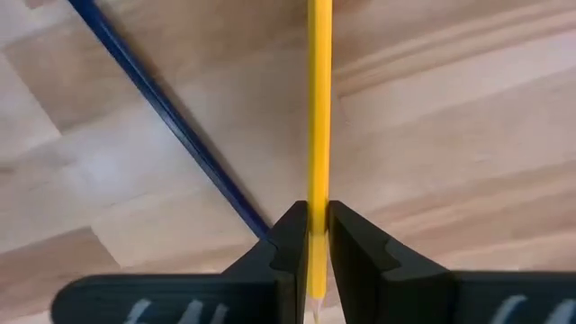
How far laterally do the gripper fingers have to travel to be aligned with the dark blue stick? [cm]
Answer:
Left: 7.3 cm.
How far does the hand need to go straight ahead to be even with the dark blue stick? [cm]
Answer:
2.2 cm.
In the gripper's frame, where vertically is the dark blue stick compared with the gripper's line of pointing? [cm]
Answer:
Up: 4.9 cm.
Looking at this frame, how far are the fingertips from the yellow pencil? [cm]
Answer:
0.9 cm.
